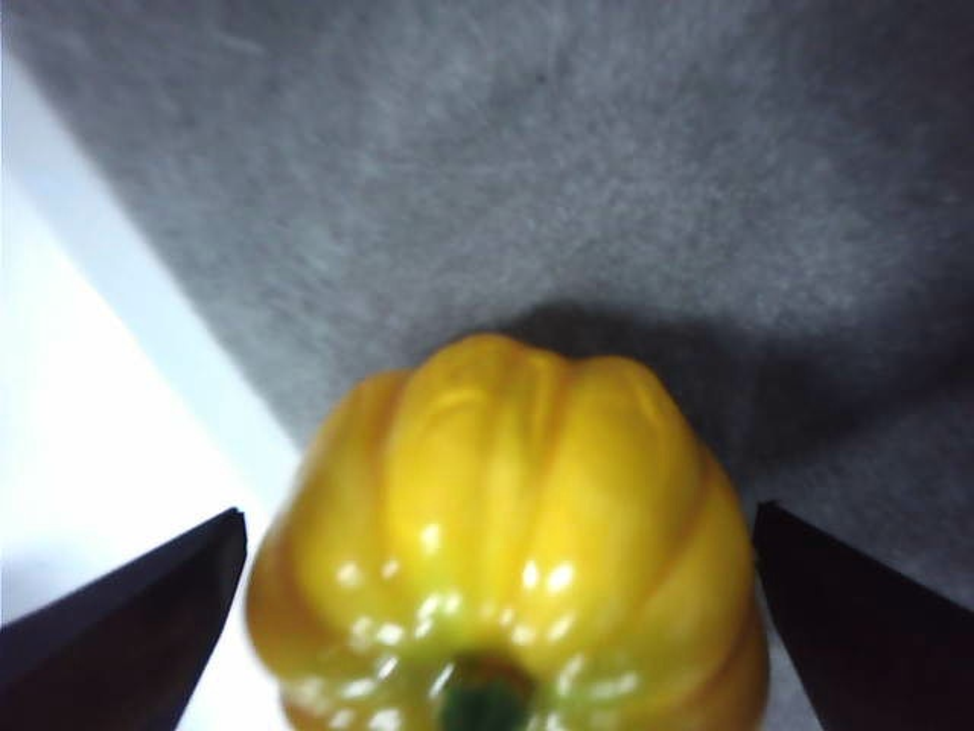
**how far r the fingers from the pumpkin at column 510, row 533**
Looks like 1.5 in.

